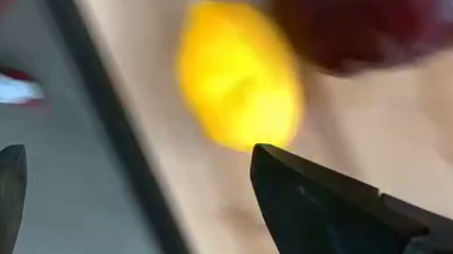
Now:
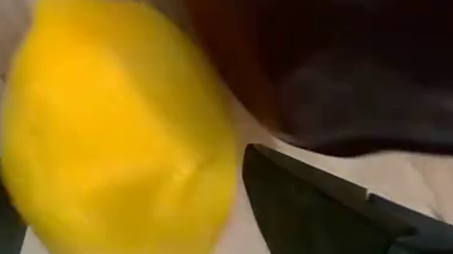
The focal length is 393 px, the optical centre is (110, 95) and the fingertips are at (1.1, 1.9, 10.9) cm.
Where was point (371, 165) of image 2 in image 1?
[373, 87]
